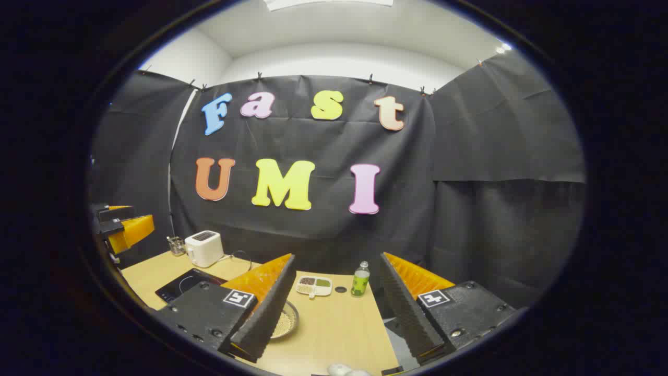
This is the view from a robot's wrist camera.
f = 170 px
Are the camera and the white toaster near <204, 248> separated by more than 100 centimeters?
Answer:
No
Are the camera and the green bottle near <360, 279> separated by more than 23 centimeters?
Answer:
Yes
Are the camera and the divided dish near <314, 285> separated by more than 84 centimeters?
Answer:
No
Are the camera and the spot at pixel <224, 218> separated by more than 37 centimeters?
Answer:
Yes
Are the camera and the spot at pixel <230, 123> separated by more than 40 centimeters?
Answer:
Yes
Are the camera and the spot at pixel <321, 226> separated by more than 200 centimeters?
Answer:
No
